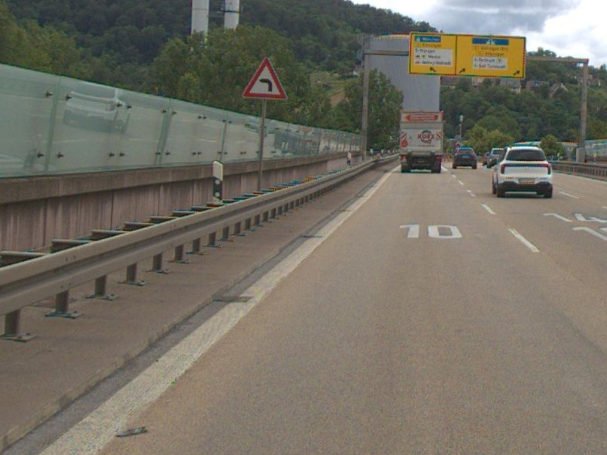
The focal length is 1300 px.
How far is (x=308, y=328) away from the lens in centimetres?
1146

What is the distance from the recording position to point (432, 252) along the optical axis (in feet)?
65.0

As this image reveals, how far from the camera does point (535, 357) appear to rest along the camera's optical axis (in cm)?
987

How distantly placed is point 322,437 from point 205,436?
0.63m

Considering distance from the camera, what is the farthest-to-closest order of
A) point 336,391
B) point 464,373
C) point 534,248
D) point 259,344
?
point 534,248
point 259,344
point 464,373
point 336,391

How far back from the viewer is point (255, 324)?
11.8m

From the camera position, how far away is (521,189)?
4209 cm

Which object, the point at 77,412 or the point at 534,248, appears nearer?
the point at 77,412

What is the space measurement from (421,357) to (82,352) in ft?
8.07

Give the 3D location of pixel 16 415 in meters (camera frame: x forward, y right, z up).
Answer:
(7.41, -1.55, -0.97)

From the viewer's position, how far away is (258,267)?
16850mm

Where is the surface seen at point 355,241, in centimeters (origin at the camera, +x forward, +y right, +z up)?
(2233, 89, -23)

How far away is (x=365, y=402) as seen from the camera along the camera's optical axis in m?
8.20

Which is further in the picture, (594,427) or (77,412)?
(77,412)

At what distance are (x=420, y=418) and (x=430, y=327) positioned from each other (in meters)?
3.89

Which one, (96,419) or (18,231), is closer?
(96,419)

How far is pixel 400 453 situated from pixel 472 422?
34.4 inches

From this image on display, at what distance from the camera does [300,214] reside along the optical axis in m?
28.9

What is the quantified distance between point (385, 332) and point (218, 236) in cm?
832

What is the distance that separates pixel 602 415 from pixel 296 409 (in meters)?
1.83

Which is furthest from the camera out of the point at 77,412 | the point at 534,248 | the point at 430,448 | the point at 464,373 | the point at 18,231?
the point at 534,248

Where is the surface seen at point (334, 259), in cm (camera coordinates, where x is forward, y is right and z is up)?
(1875, 44, -43)

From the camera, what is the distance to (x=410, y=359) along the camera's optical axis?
9.85 m
